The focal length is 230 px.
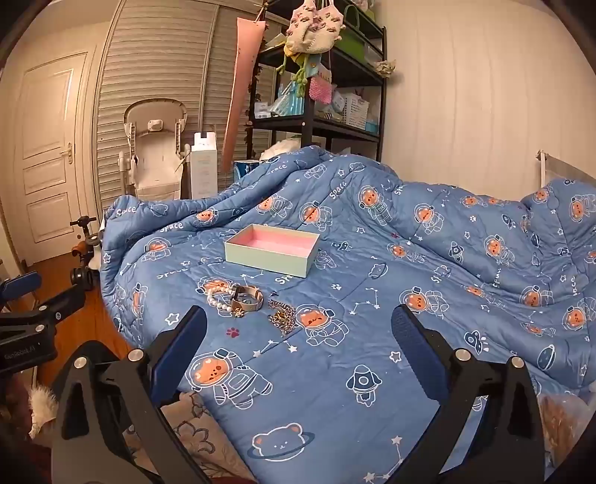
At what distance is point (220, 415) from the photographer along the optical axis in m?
0.196

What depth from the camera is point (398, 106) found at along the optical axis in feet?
4.301

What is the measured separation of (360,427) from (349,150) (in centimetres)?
146.2

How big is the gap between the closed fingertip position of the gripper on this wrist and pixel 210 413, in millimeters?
193

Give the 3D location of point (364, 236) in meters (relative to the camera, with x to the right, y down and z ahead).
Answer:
(0.206, -0.013, 0.689)

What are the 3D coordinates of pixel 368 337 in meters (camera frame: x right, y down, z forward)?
(0.116, 0.160, 0.339)

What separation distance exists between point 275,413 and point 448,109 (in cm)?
166.3

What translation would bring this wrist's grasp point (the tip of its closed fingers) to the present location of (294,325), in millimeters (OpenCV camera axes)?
(-7, 105, 235)

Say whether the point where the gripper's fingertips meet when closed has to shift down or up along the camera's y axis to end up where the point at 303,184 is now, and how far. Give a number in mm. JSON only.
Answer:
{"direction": "up", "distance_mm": 211}

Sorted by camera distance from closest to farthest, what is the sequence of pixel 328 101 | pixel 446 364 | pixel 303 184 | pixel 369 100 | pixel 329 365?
pixel 446 364
pixel 329 365
pixel 303 184
pixel 328 101
pixel 369 100

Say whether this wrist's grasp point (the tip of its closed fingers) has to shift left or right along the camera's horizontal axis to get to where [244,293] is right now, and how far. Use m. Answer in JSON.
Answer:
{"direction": "left", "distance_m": 0.102}

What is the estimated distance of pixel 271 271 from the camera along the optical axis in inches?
20.15

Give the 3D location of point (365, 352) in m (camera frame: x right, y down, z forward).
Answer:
(0.103, 0.171, 0.308)

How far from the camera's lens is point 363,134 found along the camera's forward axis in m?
1.296

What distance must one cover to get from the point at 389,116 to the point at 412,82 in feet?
1.081

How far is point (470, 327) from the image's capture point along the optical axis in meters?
0.329

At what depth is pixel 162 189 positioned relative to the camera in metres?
1.316

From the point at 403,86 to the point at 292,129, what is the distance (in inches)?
34.93

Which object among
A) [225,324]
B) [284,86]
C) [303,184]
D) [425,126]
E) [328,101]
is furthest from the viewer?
[425,126]

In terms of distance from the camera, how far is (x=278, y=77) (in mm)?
1918

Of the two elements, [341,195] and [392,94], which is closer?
[341,195]

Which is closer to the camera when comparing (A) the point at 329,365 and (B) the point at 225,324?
(A) the point at 329,365

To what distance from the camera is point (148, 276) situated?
16.51 inches

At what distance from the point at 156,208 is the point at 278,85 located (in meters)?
2.054

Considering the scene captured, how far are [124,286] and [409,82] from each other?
185.8 centimetres

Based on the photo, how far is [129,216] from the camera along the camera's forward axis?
51.9cm
